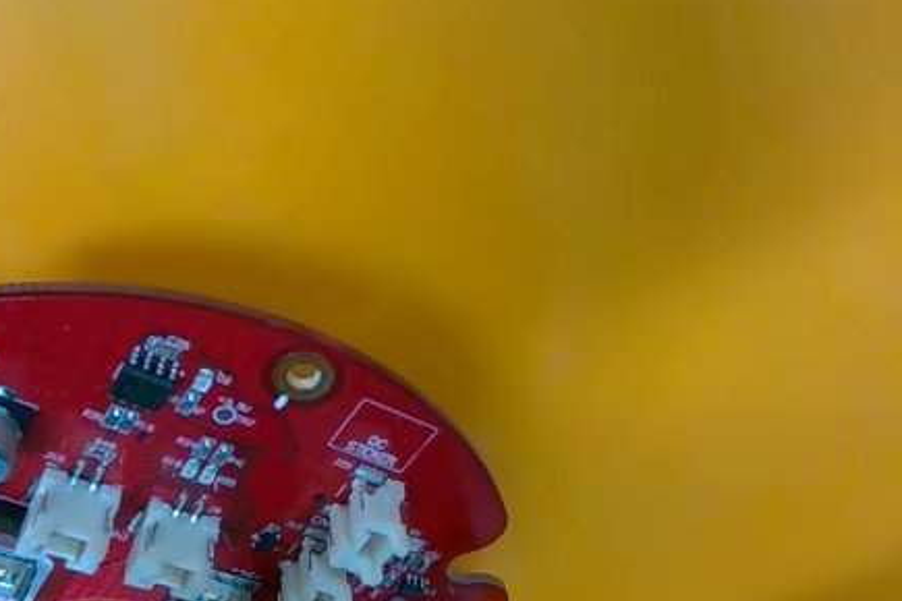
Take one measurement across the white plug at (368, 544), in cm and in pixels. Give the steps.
True size ≈ 1.1 cm
Edges: (368, 490), (368, 585)
Size in the image = 585 − 490 = 95 px
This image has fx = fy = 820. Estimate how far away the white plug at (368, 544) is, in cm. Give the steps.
Depth = focal length × true size ÷ size in the image = 820 × 1.1 ÷ 95 = 9.5 cm
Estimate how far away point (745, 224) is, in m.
0.096
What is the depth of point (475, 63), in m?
0.084
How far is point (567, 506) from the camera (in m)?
0.114
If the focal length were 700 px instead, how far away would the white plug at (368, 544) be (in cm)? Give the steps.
Depth = focal length × true size ÷ size in the image = 700 × 1.1 ÷ 95 = 8.1 cm
